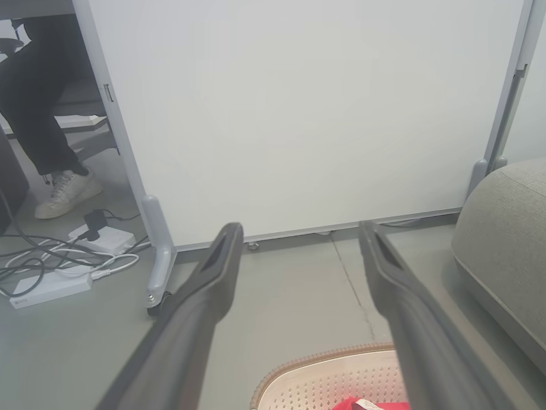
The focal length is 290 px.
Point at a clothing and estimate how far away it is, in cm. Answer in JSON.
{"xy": [28, 80], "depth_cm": 90.8}
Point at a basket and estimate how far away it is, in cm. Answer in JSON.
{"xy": [312, 382], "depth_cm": 42.8}
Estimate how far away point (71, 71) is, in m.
0.99
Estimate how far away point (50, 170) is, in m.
1.06
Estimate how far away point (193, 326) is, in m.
0.07
